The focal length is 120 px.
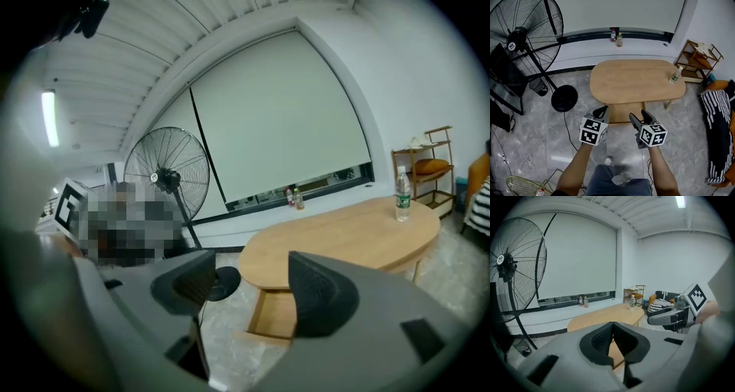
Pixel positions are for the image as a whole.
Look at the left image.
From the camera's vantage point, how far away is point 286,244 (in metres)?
0.547

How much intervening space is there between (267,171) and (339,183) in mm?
924

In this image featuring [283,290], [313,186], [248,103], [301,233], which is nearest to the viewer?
[283,290]

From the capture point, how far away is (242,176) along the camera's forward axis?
134.5 cm

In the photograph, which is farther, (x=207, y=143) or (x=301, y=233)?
(x=207, y=143)

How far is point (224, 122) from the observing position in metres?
1.263

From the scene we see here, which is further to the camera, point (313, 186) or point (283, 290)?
point (313, 186)

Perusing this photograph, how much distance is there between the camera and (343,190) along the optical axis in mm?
1088

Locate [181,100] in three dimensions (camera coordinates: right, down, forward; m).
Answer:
(-1.059, -1.517, 1.386)

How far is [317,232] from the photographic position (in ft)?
1.768

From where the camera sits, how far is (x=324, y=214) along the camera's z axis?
68.1 centimetres

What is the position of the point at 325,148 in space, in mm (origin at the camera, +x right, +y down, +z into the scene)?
(765, -470, 991)

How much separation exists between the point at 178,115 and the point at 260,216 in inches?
77.51

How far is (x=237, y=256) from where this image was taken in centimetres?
131.6

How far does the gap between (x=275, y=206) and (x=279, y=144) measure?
73.6 centimetres

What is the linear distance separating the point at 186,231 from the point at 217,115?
5.826 ft

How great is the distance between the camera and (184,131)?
72.2 centimetres
